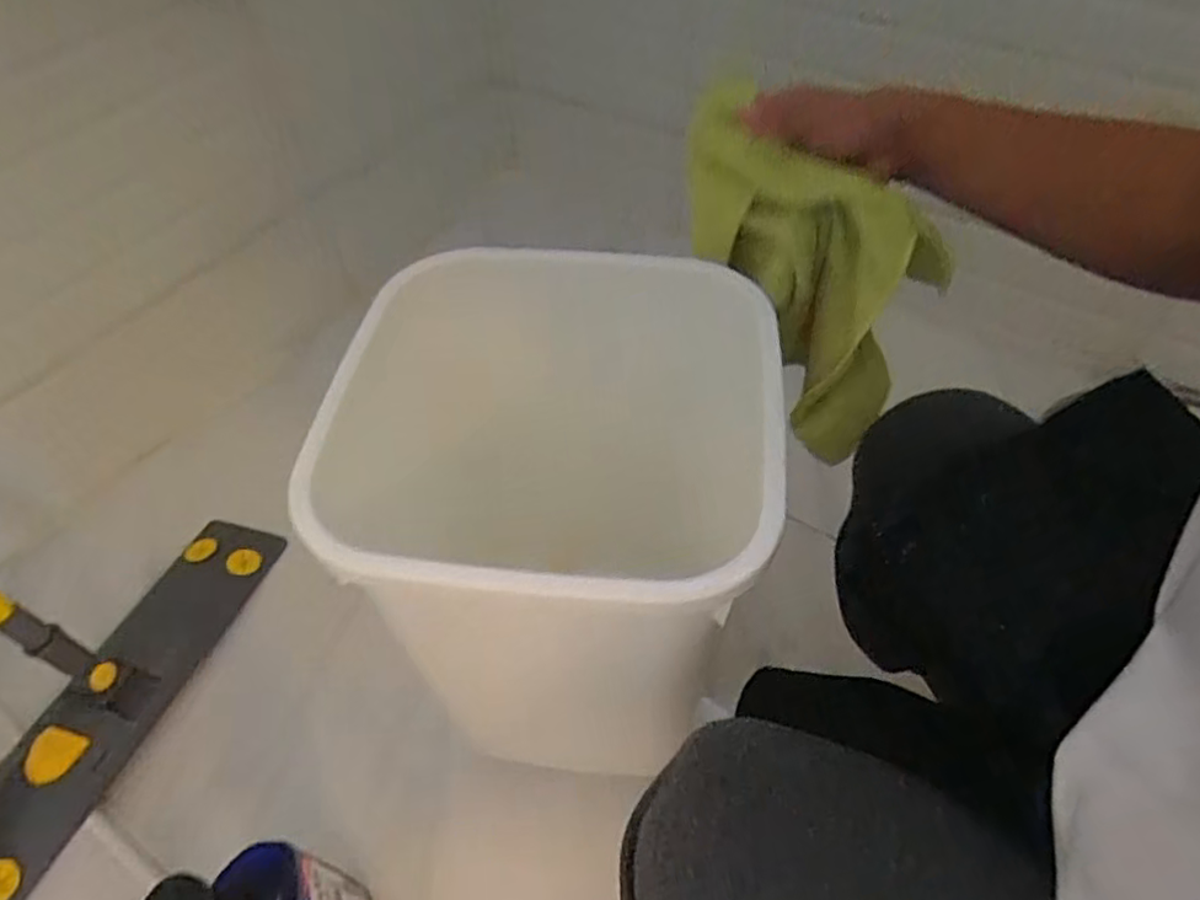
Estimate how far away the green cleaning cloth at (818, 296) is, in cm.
46.3
